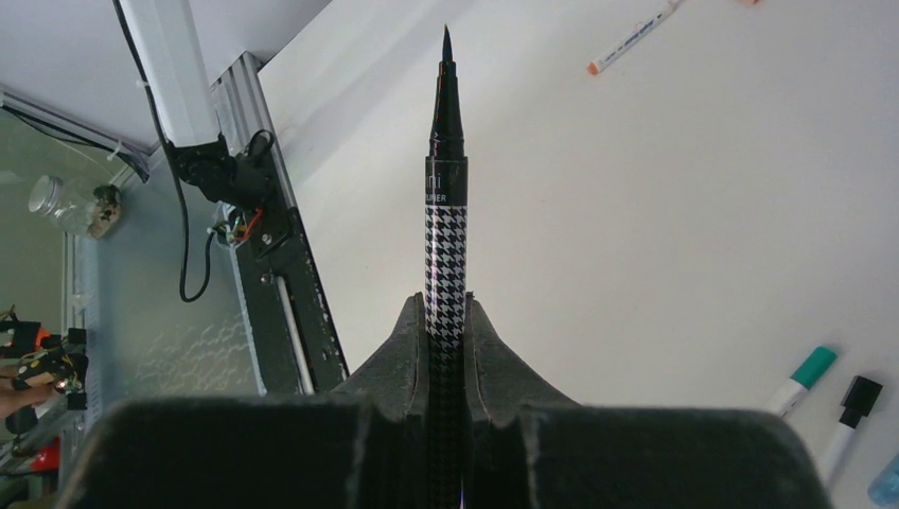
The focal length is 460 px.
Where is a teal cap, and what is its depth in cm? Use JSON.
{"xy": [810, 371], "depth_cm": 30.9}
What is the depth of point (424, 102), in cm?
56.0
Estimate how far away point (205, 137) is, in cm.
52.0
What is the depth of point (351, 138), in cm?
60.7
